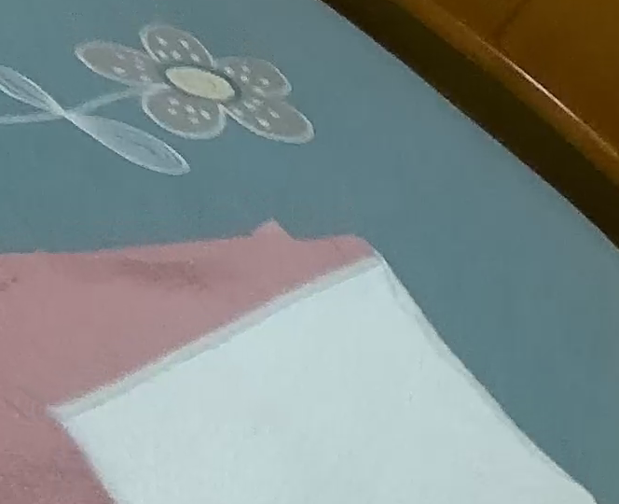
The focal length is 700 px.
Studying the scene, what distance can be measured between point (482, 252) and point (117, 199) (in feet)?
0.87

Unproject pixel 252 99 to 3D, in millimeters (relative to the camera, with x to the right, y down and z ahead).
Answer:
(-40, -108, 482)

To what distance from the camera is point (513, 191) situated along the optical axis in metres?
0.60

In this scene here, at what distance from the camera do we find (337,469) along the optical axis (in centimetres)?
21.1

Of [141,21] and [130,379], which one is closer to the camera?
[130,379]

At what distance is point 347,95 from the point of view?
1.864 ft

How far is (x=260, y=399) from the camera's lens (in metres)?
0.22

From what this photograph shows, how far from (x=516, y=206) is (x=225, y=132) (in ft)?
0.91

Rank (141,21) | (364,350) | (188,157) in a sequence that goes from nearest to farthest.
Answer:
(364,350) → (188,157) → (141,21)

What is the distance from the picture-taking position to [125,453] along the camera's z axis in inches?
7.04

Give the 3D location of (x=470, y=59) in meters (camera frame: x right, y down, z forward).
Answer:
(0.160, -0.199, 0.675)

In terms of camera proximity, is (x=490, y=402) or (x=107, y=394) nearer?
(x=107, y=394)

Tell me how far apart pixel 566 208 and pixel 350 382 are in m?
0.47

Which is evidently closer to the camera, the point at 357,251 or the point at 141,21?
the point at 357,251

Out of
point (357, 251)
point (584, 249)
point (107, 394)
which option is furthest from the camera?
point (584, 249)

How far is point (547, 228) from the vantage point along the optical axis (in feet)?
1.92

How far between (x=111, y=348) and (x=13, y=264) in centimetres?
5.0

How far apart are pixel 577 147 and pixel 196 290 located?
1.682 feet

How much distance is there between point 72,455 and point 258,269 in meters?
0.12

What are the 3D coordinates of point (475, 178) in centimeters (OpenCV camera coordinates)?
(14.0, -6.5, 57.9)

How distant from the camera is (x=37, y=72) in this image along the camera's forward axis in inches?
15.00

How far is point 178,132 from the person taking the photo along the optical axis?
0.40 metres

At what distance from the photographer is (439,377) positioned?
0.27m
